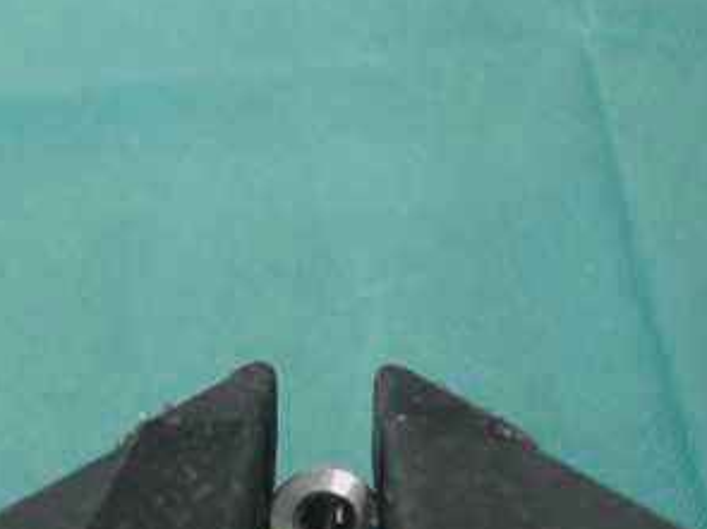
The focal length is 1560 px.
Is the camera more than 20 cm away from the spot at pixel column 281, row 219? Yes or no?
yes
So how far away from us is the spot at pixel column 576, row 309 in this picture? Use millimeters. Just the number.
309
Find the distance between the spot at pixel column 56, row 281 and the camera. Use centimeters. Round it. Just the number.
31
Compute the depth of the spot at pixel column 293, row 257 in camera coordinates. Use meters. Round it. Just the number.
0.31
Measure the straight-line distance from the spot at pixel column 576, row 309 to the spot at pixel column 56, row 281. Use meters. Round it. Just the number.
0.10
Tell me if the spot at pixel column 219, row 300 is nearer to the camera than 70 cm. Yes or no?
yes
